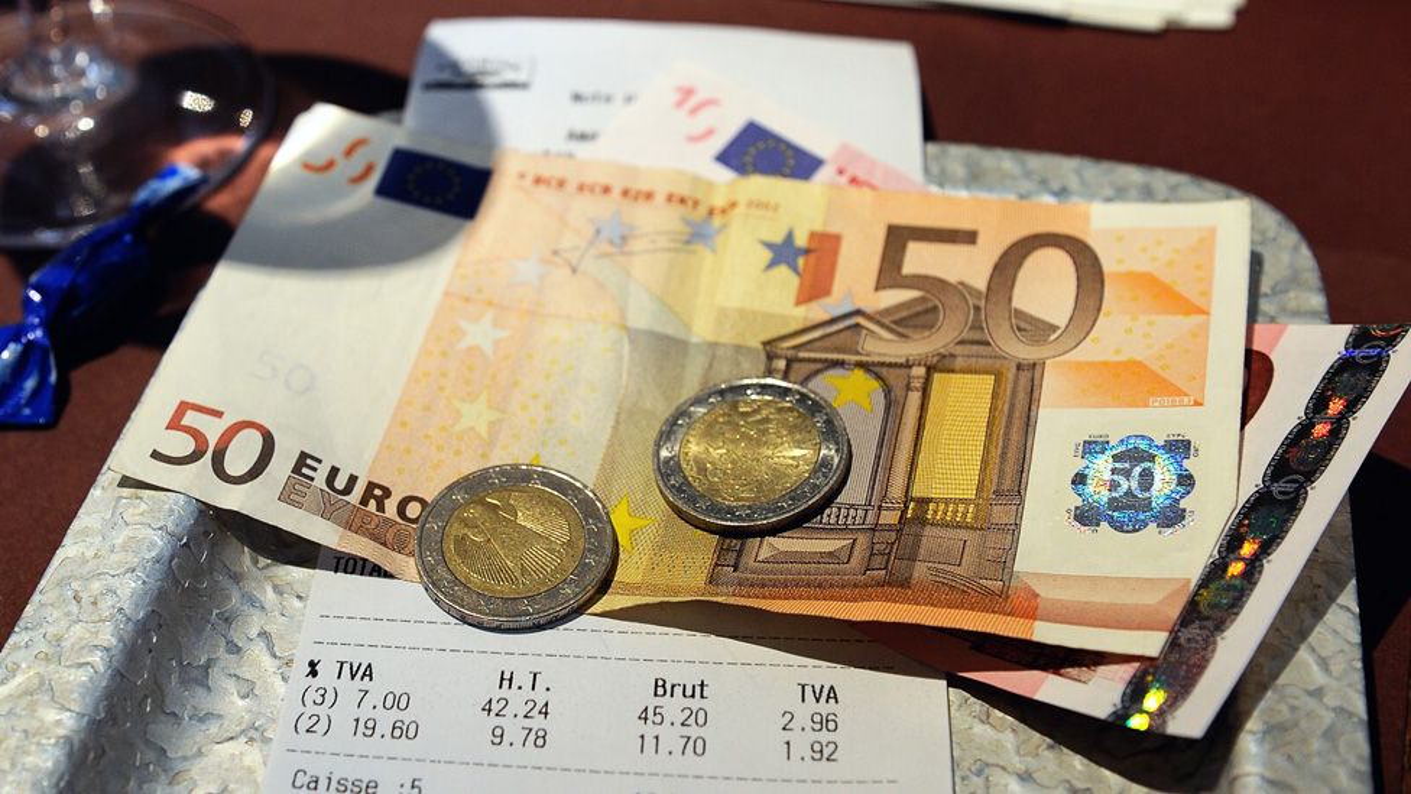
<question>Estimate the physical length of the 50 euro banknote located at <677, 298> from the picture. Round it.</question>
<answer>14cm</answer>
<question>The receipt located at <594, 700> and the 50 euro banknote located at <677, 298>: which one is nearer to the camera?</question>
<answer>The receipt</answer>
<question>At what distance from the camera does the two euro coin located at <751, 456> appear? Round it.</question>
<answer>26cm</answer>
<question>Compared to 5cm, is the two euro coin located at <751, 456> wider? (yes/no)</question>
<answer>No</answer>
